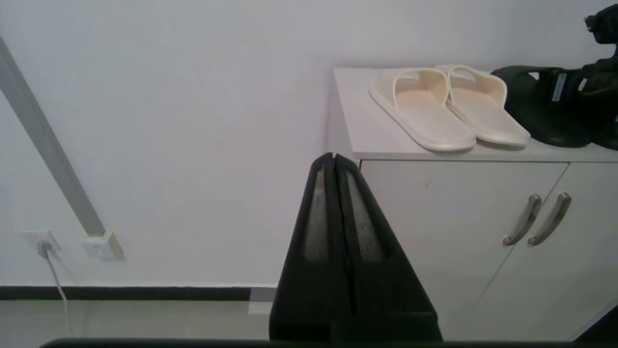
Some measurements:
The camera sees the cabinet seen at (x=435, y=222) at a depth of 333 mm.
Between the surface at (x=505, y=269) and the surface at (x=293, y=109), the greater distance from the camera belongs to the surface at (x=293, y=109).
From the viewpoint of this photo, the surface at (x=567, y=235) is 361 mm away.
